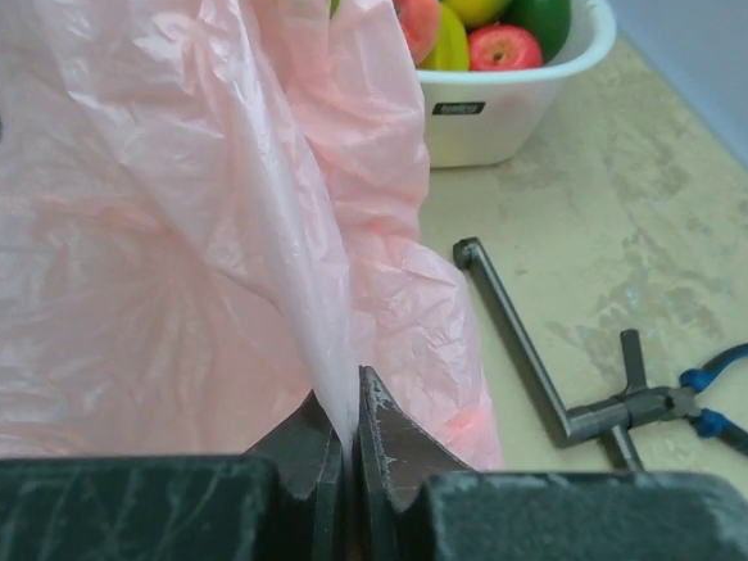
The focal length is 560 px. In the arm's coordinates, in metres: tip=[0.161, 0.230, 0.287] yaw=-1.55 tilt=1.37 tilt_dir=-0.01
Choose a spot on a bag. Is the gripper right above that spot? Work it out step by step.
Bag: at (227, 247)
Going straight down, the gripper lands at: (310, 530)
Error right in the image ≈ -0.035 m
Error up in the image ≈ 0.024 m
Image right, in the arm's axes = (cos(yaw), sin(yaw)) = (cos(-1.55), sin(-1.55)) = (0.021, -1.000)
Image up, in the arm's axes = (-sin(yaw), cos(yaw)) = (1.000, 0.021)
Move = error right · image right + error up · image up = -0.035 · (0.021, -1.000) + 0.024 · (1.000, 0.021) = (0.023, 0.036) m
Goal = tip + move = (0.161, 0.230) + (0.023, 0.036) = (0.184, 0.266) m
Length of the move = √(0.023² + 0.036²) = 0.043 m
Lined up (within 0.02 m)? 0.043 ≥ 0.02, so no
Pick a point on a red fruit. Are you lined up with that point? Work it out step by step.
Red fruit: at (503, 45)
Going straight down, the gripper lands at: (310, 530)
Error right in the image ≈ 0.142 m
Error up in the image ≈ 0.361 m
Image right, in the arm's axes = (cos(yaw), sin(yaw)) = (cos(-1.55), sin(-1.55)) = (0.021, -1.000)
Image up, in the arm's axes = (-sin(yaw), cos(yaw)) = (1.000, 0.021)
Move = error right · image right + error up · image up = 0.142 · (0.021, -1.000) + 0.361 · (1.000, 0.021) = (0.364, -0.134) m
Goal = tip + move = (0.161, 0.230) + (0.364, -0.134) = (0.525, 0.096) m
Length of the move = √(0.364² + (-0.134)²) = 0.388 m
Lined up (within 0.02 m)? 0.388 ≥ 0.02, so no
